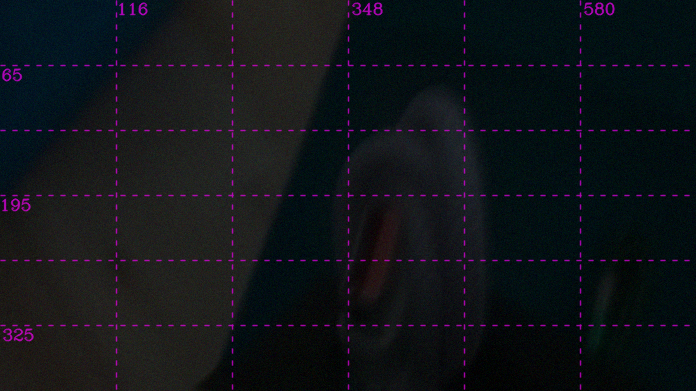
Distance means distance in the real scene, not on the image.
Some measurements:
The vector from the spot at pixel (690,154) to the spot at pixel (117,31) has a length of 228 millimetres.
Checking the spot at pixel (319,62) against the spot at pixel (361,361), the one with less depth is the spot at pixel (361,361).
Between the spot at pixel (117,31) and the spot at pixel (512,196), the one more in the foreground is the spot at pixel (117,31).
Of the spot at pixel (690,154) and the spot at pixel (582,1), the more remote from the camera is the spot at pixel (690,154).
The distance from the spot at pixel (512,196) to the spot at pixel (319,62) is 94 millimetres.
